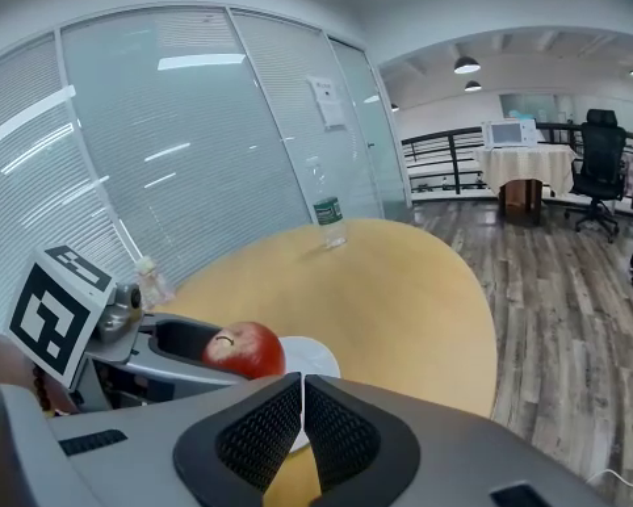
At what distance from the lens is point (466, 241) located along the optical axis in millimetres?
1628

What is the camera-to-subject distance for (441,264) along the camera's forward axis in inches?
12.43

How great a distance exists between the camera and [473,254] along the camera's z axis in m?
1.430

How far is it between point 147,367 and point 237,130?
1.262 metres

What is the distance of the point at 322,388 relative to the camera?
79 mm

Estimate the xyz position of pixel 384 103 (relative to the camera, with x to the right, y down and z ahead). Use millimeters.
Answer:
(905, -2004, 2288)

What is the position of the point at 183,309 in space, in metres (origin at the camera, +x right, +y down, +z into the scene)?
(-0.399, 0.161, 0.504)

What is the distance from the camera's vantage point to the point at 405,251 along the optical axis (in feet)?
1.298

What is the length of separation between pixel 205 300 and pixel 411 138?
11.294ft

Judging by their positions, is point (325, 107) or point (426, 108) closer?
point (325, 107)

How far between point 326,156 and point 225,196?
0.917 meters

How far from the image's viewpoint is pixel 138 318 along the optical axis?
0.439 ft

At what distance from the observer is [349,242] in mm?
524

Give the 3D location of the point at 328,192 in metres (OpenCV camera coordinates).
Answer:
(0.031, -0.148, 0.476)

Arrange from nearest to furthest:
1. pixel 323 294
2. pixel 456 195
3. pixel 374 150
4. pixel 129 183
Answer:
pixel 323 294 < pixel 129 183 < pixel 374 150 < pixel 456 195

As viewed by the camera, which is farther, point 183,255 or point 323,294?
point 183,255

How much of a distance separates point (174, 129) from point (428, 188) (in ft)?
10.524

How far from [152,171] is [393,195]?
98.52 inches

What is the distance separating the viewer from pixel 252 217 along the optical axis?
3.707 feet

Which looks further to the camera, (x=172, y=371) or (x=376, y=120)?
(x=376, y=120)

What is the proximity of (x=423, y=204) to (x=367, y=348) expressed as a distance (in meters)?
3.149

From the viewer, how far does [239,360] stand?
5.44 inches

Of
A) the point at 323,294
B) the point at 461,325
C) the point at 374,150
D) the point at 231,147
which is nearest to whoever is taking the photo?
the point at 461,325
